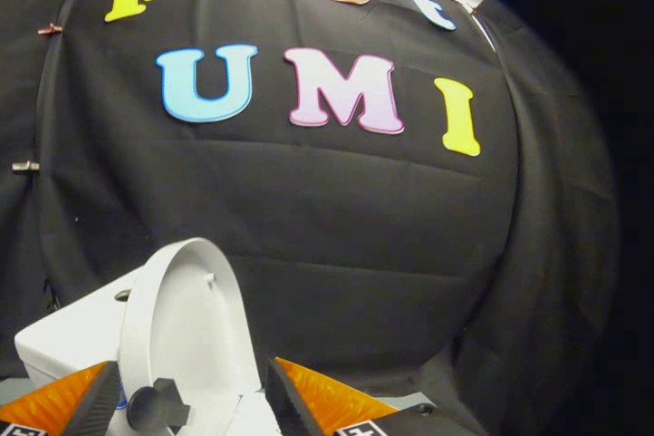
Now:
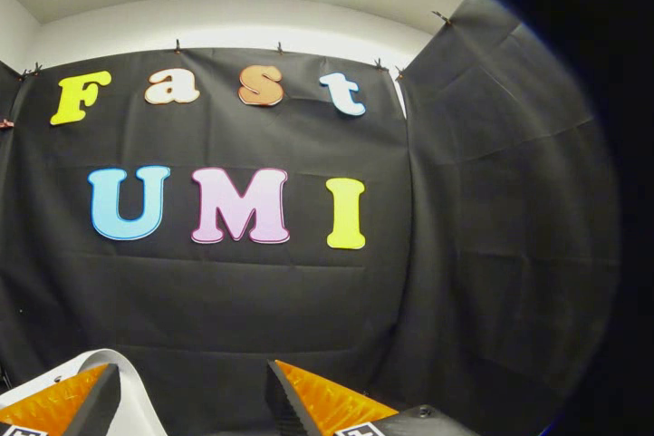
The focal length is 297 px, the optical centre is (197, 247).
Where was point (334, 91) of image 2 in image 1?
[420, 4]
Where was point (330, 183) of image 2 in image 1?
[438, 82]
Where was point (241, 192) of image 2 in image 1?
[344, 75]
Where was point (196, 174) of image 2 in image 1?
[288, 53]
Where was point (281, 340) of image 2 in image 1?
[392, 255]
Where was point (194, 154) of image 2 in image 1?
[282, 36]
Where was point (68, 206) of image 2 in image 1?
[133, 91]
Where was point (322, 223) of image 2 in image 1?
[436, 120]
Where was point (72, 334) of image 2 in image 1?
[138, 242]
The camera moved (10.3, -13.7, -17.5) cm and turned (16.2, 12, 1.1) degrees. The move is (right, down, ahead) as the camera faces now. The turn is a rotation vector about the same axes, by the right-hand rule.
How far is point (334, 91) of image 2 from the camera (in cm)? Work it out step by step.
In image 1: (420, 4)
Lens distortion: too large to triangulate
Depth by eye ≈ 108.2 cm
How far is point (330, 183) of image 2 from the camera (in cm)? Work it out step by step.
In image 1: (438, 82)
Lens distortion: too large to triangulate
Depth by eye ≈ 99.2 cm
